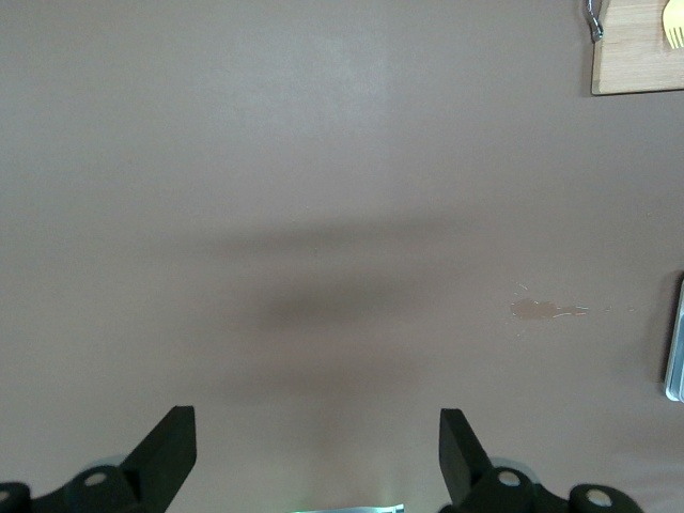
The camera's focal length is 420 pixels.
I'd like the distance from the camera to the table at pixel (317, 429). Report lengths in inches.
24.5 in.
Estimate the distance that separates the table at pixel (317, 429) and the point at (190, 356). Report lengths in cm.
21.7 cm.
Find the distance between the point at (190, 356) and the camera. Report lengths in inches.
22.7 in.
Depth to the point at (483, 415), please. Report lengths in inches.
24.8 in.
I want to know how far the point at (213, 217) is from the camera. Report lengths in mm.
524 mm.
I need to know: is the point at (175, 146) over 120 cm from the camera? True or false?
False.
